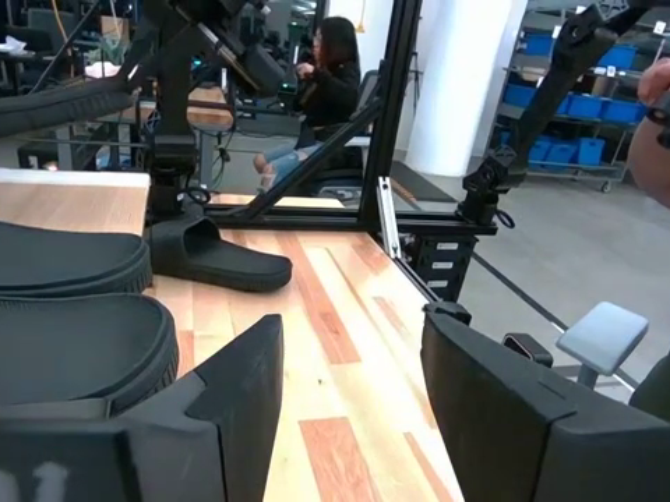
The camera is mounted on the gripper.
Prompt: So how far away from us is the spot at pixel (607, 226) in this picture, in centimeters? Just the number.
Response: 450.0

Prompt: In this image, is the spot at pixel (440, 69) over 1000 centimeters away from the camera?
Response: nope

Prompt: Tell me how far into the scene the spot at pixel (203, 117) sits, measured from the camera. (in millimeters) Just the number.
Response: 2148

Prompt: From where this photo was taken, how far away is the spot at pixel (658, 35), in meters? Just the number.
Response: 5.336

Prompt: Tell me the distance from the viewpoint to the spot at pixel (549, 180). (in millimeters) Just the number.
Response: 5628

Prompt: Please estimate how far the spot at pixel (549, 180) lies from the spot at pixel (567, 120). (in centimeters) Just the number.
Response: 72.8

